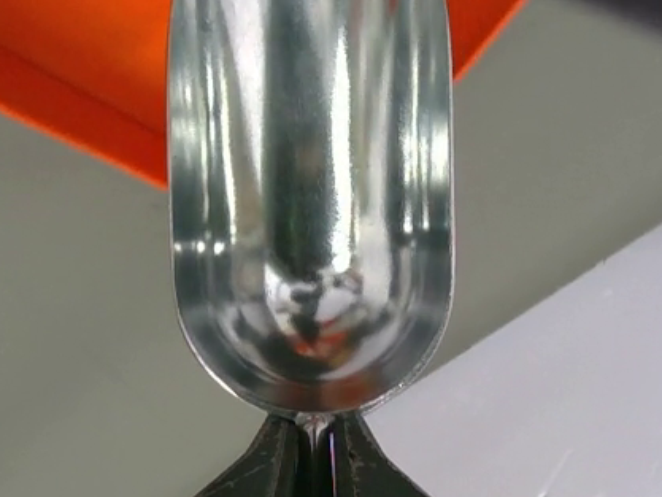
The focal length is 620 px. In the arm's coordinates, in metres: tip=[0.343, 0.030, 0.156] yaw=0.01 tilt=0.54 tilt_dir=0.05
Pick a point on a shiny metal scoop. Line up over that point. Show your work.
Shiny metal scoop: at (311, 50)
Where the gripper would land: (147, 158)
Error right in the picture ~ 0.017 m
Error up in the picture ~ 0.070 m
Picture right, in the arm's axes = (cos(yaw), sin(yaw)) = (cos(0.01), sin(0.01)) = (1.000, 0.010)
Picture up, in the arm's axes = (-sin(yaw), cos(yaw)) = (-0.010, 1.000)
Move = error right * picture right + error up * picture up = 0.017 * (1.000, 0.010) + 0.070 * (-0.010, 1.000) = (0.016, 0.070) m
Goal = tip + move = (0.343, 0.030) + (0.016, 0.070) = (0.359, 0.100) m
Distance to move = sqrt(0.016**2 + 0.070**2) = 0.072 m
Already lined up (within 0.02 m)? 0.072 >= 0.02, so no
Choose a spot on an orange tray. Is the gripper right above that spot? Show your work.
Orange tray: at (43, 27)
Where the gripper would land: (147, 158)
Error right in the picture ~ -0.019 m
Error up in the picture ~ 0.042 m
Picture right, in the arm's axes = (cos(yaw), sin(yaw)) = (cos(0.01), sin(0.01)) = (1.000, 0.010)
Picture up, in the arm's axes = (-sin(yaw), cos(yaw)) = (-0.010, 1.000)
Move = error right * picture right + error up * picture up = -0.019 * (1.000, 0.010) + 0.042 * (-0.010, 1.000) = (-0.019, 0.042) m
Goal = tip + move = (0.343, 0.030) + (-0.019, 0.042) = (0.324, 0.072) m
Distance to move = sqrt((-0.019)**2 + 0.042**2) = 0.046 m
Lined up (within 0.02 m)? 0.046 >= 0.02, so no
